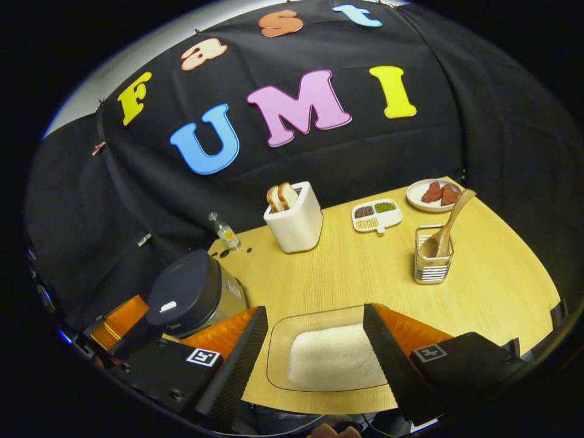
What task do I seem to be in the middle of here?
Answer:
You seem to be doing a food-handling task, with your open gripper held over a clear tray of something pale.
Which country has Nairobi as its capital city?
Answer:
Nairobi is the capital of Kenya.
Tell me the distance from the viewpoint to the spot located at [336, 362]. I need it in cm. No need to be exact.
Answer:
25 cm
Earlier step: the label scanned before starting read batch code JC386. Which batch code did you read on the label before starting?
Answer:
The batch code was JC386.
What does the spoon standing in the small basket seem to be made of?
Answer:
It seems to be made of wood.
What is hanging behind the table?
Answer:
A black cloth backdrop with colourful letters on it is hanging behind the table.
